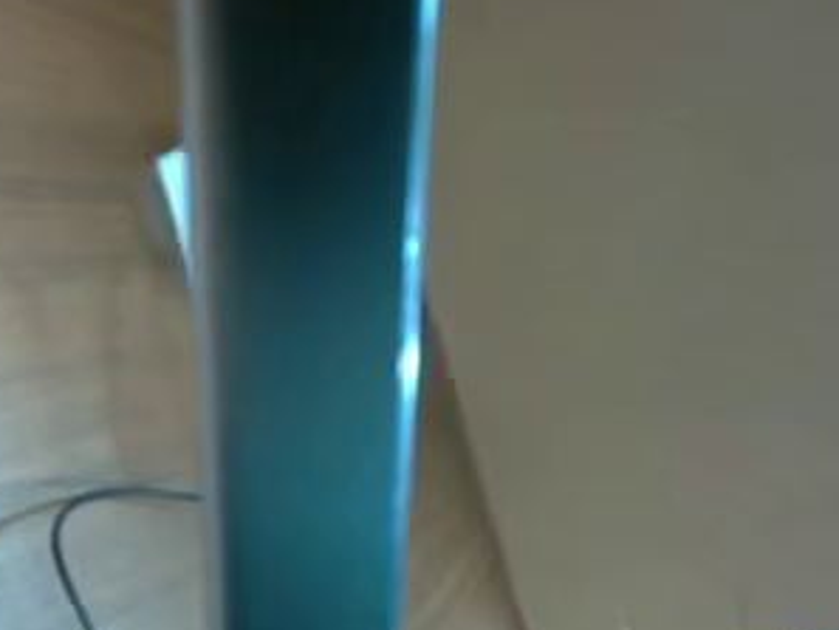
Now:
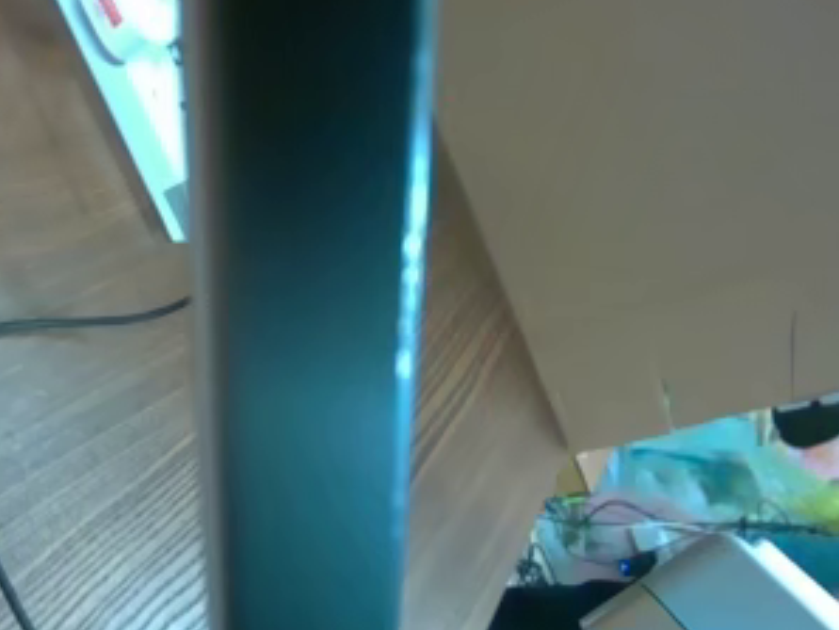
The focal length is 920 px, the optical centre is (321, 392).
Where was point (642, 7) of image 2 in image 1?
[629, 294]
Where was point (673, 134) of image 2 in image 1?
[648, 399]
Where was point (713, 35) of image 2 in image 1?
[685, 324]
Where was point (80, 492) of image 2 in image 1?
out of view
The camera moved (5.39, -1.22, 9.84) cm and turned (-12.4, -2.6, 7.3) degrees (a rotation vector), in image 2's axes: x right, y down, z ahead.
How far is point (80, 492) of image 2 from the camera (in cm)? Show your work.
Match in image 1: out of view, so can't triangulate
Estimated depth: about 43.2 cm
